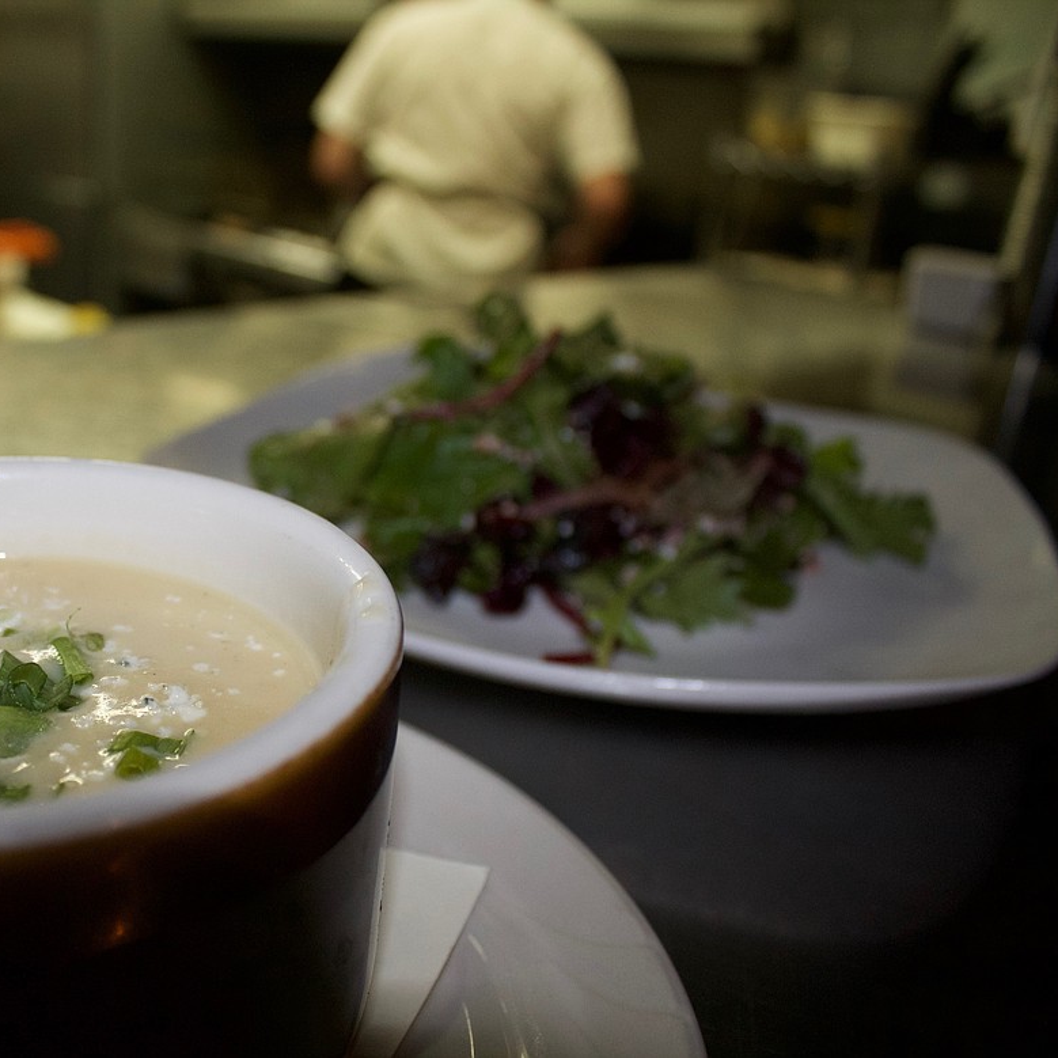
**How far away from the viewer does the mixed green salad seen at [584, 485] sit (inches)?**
It's roughly 17.6 in from the lens.

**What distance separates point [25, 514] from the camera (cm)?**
It's about 27.4 cm away.

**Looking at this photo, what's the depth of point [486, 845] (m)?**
Looks like 0.268 m.

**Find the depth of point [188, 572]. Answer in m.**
Estimated at 0.273 m.

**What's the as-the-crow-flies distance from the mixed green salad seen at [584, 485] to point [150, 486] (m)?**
Around 0.203 m, point to point.

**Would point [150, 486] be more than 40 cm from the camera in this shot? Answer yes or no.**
No.

